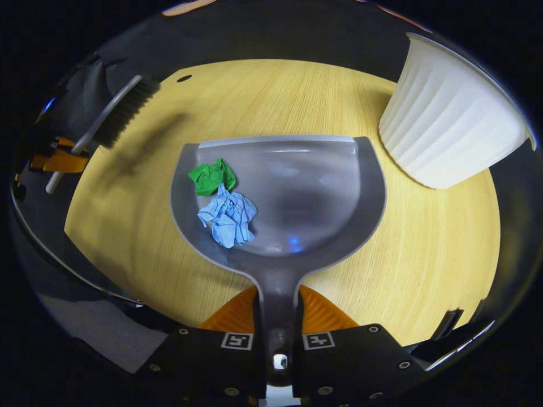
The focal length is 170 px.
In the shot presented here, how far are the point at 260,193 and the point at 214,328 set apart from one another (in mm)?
147

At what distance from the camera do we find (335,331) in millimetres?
56

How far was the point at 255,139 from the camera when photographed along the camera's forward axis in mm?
176

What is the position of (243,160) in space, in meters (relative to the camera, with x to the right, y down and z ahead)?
(-0.031, -0.055, 0.185)

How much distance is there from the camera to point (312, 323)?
0.232 feet

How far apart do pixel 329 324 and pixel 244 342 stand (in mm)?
50

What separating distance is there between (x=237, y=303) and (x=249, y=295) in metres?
0.01

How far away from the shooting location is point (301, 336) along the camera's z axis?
58 millimetres

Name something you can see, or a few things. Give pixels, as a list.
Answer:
- broom [124,113]
- white ribbed garbage bin [448,124]
- blue paper wad [228,217]
- green paper wad [213,177]
- grey dustpan [308,197]

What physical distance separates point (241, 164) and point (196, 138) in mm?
106

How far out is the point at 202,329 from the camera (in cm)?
5.7

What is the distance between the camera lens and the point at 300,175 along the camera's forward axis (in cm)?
18.0

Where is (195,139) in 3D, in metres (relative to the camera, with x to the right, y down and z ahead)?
(-0.111, -0.109, 0.218)

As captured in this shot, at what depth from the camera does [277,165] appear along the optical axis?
0.18m

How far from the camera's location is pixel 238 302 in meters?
0.10

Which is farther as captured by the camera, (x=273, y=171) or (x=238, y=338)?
(x=273, y=171)
